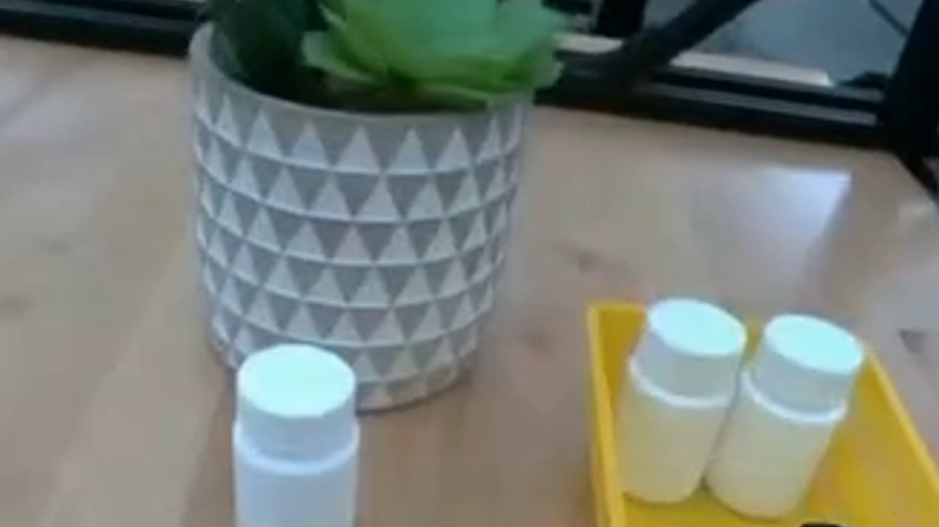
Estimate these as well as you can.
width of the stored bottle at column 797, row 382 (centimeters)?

It measures about 3.6 cm.

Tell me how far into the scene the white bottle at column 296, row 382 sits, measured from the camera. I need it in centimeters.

28.3 cm, roughly.

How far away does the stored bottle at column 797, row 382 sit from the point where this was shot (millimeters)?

It's about 320 mm away.

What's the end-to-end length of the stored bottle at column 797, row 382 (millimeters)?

Estimated 77 mm.

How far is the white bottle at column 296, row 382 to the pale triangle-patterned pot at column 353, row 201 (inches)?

~3.0 in

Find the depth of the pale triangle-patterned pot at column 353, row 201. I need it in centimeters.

The depth is 32.1 cm.

